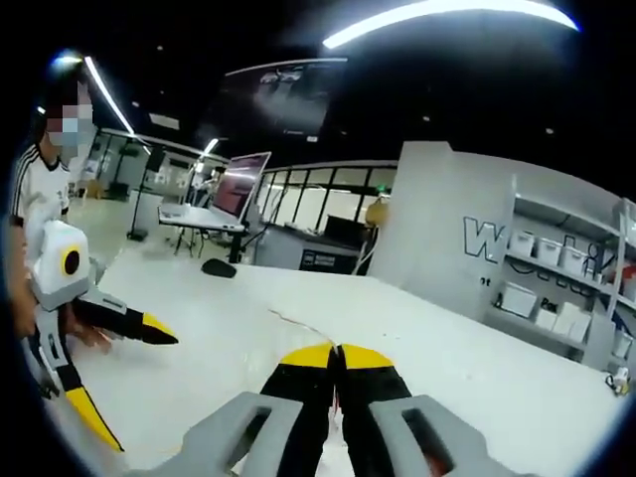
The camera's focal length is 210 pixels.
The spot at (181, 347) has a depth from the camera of 210 millimetres.
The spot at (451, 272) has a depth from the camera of 2262 millimetres.
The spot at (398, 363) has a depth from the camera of 340 millimetres.
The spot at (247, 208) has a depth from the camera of 580 millimetres.
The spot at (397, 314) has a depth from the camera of 637 millimetres.
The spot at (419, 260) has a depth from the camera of 2542 millimetres.
